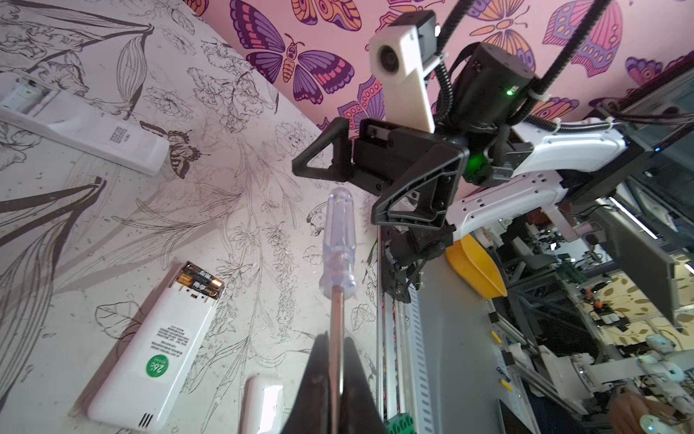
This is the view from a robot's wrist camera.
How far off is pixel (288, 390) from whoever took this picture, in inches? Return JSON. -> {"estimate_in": 11.1}
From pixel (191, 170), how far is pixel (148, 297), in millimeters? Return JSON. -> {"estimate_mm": 168}
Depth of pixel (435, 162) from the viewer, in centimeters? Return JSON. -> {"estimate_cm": 18.1}
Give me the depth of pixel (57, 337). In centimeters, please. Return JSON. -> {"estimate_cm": 18.9}
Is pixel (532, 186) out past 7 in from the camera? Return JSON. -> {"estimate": true}
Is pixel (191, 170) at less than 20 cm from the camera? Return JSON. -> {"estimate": false}
